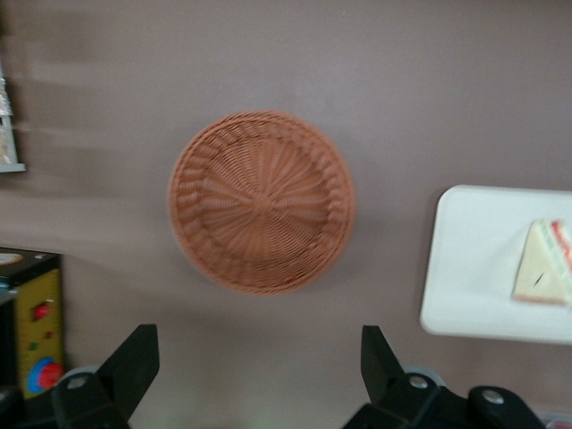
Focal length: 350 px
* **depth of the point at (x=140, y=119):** 22.8 inches
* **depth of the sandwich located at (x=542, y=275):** 23.6 inches
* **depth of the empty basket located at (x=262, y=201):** 23.0 inches
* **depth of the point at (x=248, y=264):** 23.6 inches
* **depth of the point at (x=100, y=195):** 24.0 inches
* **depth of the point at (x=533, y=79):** 21.3 inches
